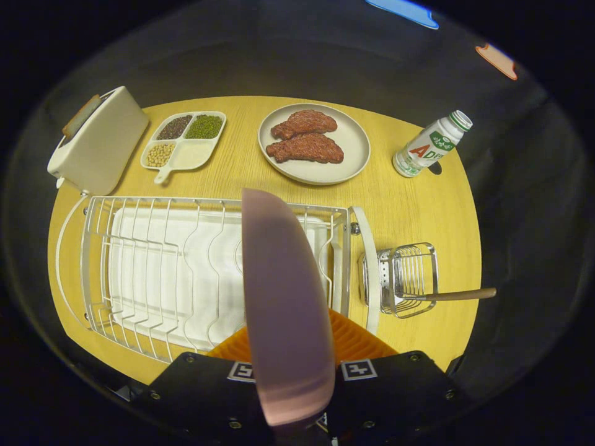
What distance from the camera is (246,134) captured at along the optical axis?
0.352m

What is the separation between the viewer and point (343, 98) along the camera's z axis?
39.6 cm

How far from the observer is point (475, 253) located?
1.094 feet

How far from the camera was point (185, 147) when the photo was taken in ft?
1.028

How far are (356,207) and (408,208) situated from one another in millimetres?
182

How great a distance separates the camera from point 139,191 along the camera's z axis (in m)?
0.289

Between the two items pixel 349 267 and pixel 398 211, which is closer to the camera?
pixel 349 267

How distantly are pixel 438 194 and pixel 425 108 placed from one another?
0.938ft

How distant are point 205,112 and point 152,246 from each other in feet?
1.056

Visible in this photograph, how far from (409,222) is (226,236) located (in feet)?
1.024

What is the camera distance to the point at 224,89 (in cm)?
36.8

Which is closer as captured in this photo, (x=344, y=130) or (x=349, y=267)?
(x=349, y=267)

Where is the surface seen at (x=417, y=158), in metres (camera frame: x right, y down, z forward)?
(0.209, -0.133, 0.296)

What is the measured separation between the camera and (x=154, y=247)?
0.261m

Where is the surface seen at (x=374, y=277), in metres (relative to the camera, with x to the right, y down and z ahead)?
(0.068, 0.056, 0.166)

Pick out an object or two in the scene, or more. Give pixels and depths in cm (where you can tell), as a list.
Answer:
- wire dish rack [148,272]
- tilted bottle [432,144]: 25.0 cm
- pink plate [281,297]
- wooden tabletop [247,170]: 32.7 cm
- spoon [449,295]: 17.8 cm
- toaster [98,142]

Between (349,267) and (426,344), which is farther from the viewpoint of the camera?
(426,344)

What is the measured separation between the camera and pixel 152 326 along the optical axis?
0.226 metres
